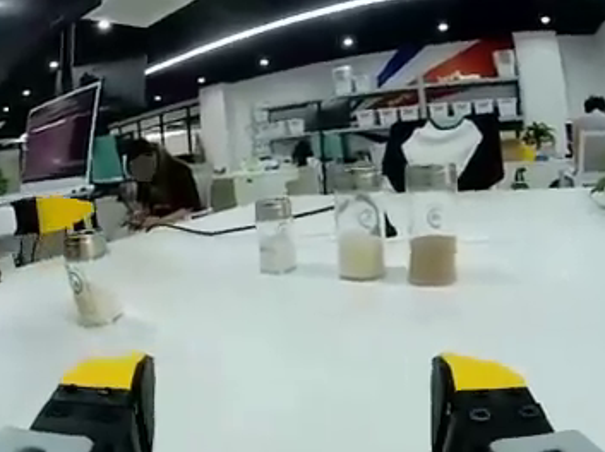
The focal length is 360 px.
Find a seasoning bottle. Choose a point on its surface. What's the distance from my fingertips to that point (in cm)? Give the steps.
Where the fingertips would meet: pixel (322, 346), depth ~ 12.8 cm
Seasoning bottle: pixel (359, 220), depth ~ 37.8 cm
Forward = object depth - fingertip depth = 37.8 - 12.8 = 25.0 cm
Right of the fingertips ~ 5.9 cm
Down from the fingertips ~ -3.3 cm
Distance = sqrt(forward**2 + right**2 + down**2) = sqrt(25.0**2 + 5.9**2 + (-3.3)**2) = 25.9 cm
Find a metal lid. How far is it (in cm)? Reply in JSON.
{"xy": [84, 245], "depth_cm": 28.9}
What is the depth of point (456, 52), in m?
4.65
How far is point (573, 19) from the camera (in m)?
3.50
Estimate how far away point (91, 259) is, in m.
0.29
